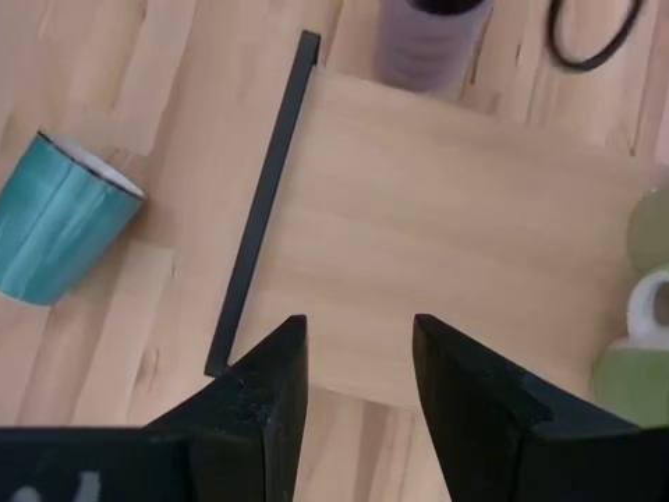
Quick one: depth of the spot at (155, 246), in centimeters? 41.3
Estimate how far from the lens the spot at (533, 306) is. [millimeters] 291
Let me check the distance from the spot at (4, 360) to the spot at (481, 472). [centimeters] 45.3
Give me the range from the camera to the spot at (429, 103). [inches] 11.7
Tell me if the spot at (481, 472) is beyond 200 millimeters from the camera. No
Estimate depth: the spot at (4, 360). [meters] 0.390
